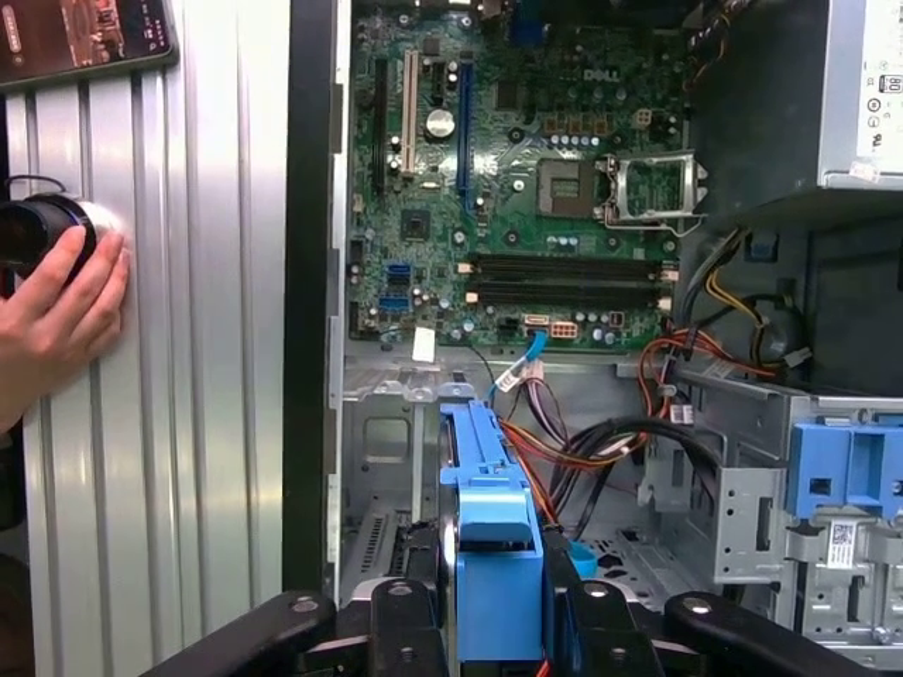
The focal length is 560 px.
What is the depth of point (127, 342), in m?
0.43
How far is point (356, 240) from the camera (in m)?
0.41
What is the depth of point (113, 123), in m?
0.42
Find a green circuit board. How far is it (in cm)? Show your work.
Position in the image: (494, 186)
Edges: (507, 345), (521, 47)
Apparent size = sqrt((521 - 507)^2 + (345 - 47)^2) = 298 px
True size ≈ 21.9 cm
Distance = focal length * true size / apparent size = 560 * 21.9 / 298 = 41.2 cm
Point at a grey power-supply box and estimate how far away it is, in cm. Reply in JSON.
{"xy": [797, 106], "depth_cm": 29.2}
